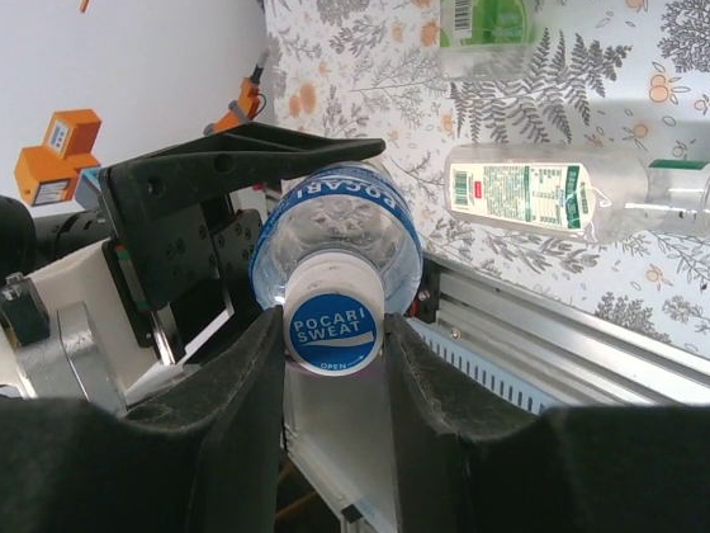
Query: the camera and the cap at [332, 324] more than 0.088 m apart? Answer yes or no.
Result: yes
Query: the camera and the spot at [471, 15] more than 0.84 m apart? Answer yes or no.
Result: no
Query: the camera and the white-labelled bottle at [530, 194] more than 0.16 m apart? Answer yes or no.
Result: yes
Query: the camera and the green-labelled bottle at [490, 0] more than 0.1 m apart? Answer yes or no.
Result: yes
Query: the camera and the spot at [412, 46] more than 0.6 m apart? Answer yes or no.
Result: no
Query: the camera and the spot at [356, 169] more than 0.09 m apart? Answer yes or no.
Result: yes
